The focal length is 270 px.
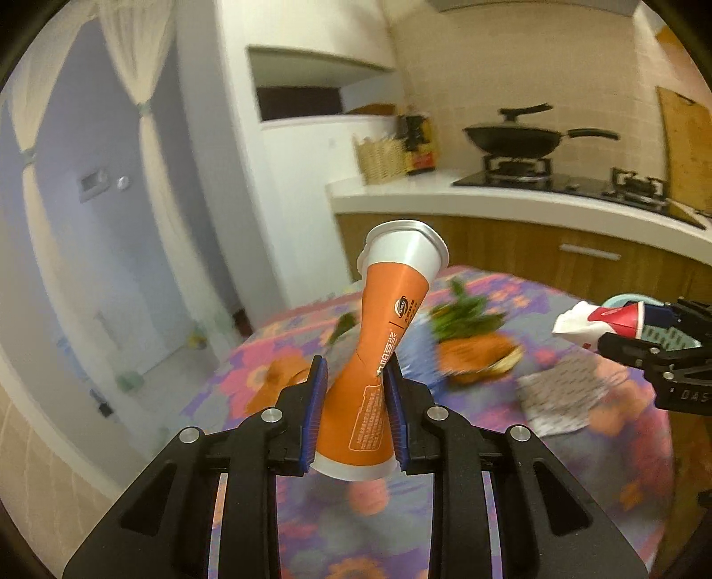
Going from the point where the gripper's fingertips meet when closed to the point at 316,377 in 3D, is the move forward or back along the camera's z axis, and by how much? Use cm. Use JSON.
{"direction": "back", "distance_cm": 3.2}

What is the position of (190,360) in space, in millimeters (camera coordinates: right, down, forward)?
(-1143, 450, 1602)

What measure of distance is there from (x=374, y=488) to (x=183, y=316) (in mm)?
2049

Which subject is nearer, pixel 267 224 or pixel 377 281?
pixel 377 281

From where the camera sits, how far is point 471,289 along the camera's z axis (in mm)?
402

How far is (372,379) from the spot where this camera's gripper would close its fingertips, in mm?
26

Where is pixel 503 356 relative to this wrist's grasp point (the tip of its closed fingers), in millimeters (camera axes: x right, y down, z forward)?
(142, 24, 101)

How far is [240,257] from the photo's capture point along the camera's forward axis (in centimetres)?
79.4

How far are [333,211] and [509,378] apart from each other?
0.693m

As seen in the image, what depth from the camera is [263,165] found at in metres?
0.586

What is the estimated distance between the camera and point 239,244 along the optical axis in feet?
2.488

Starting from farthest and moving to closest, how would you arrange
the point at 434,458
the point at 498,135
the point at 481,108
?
the point at 481,108
the point at 498,135
the point at 434,458

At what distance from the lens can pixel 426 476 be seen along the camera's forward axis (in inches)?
7.33

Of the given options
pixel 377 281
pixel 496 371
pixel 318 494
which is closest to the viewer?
pixel 377 281

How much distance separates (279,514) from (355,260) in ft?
2.496

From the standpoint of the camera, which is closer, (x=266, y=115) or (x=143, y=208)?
(x=266, y=115)

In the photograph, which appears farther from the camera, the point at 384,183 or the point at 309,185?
the point at 384,183

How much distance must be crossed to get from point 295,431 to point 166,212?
89.8 centimetres

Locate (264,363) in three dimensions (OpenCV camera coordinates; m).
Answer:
(-0.128, 0.096, 0.360)

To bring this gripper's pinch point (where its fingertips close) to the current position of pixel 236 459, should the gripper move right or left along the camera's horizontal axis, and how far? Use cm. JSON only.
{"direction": "left", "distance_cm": 2.9}

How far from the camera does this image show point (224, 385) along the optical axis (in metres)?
0.333

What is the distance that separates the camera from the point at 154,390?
4.449ft

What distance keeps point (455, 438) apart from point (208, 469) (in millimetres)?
69

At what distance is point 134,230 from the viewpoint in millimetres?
1343

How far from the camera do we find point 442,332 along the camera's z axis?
0.293 meters

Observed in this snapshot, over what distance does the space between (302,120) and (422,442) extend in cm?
80.2

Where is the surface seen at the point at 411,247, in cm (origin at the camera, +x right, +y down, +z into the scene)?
(2.7, -2.3, 12.9)
